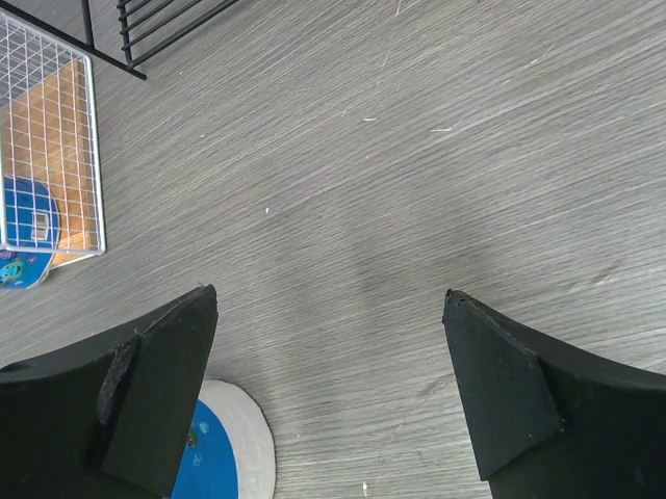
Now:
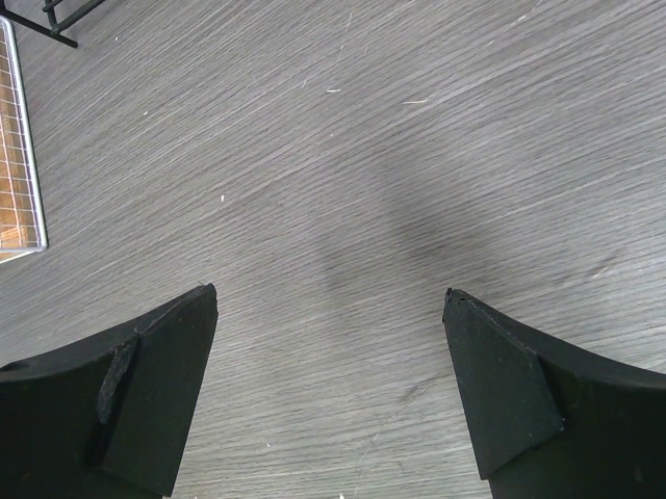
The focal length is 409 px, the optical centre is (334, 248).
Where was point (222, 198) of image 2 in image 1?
[266, 210]
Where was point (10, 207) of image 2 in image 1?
[78, 214]
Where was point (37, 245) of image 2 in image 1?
[98, 249]
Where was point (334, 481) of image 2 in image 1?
[358, 470]
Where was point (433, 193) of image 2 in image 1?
[455, 209]
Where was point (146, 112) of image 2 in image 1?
[202, 135]
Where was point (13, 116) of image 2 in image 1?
[85, 137]
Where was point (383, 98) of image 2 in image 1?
[413, 126]
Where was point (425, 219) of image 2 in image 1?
[447, 231]
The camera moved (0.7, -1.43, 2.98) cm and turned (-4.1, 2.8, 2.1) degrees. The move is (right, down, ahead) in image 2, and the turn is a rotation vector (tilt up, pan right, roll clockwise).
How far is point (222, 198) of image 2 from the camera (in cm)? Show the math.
In image 1: (266, 210)
Lens distortion: small
Corrected for the turn = (266, 210) rotated by (4.1, -2.8, -2.1) degrees = (243, 183)
Parallax in x = 243 − 222 = 21 px
Pixels from centre = 243 − 334 = -91 px
Depth = (focal length × move right − pixels from centre × move ahead) ÷ parallax = (409 × 0.7 − (-91) × 2.98) ÷ 21 = (286.3 − (-271.18)) ÷ 21 = 557.48 ÷ 21 = 26.5 cm
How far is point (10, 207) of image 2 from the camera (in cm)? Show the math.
In image 1: (78, 214)
Lens distortion: small
Corrected for the turn = (78, 214) rotated by (4.1, -2.8, -2.1) degrees = (45, 193)
Parallax in x = 45 − 10 = 35 px
Pixels from centre = 45 − 334 = -289 px
Depth = (focal length × move right − pixels from centre × move ahead) ÷ parallax = (409 × 0.7 − (-289) × 2.98) ÷ 35 = (286.3 − (-861.22)) ÷ 35 = 1147.52 ÷ 35 = 32.8 cm
